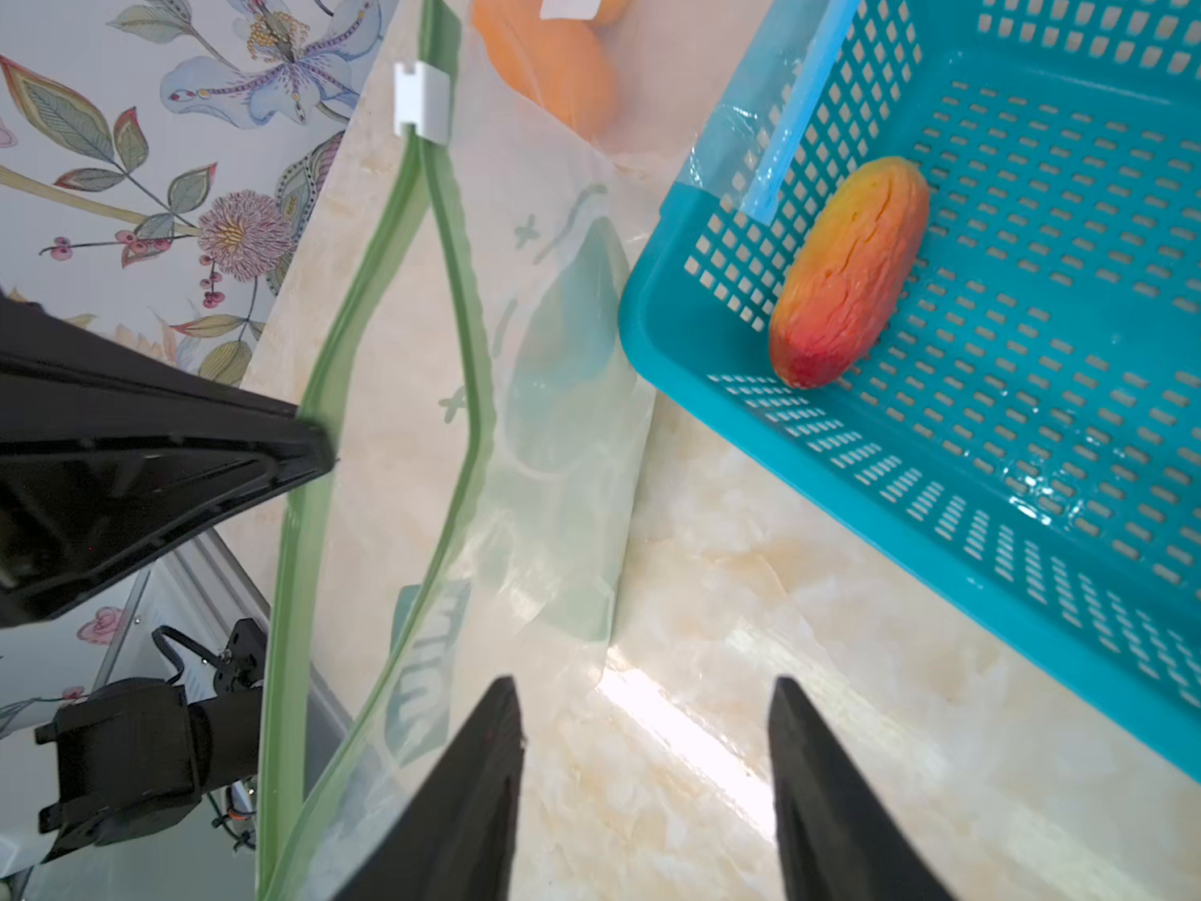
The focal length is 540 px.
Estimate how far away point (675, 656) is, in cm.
31.7
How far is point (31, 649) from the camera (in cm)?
57.5
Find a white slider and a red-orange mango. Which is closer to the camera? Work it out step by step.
White slider: pixel (421, 100), depth ~ 13.3 cm
Red-orange mango: pixel (850, 269), depth ~ 25.3 cm
Comparison: 13.3 < 25.3
Closer: white slider
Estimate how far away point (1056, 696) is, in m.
0.236
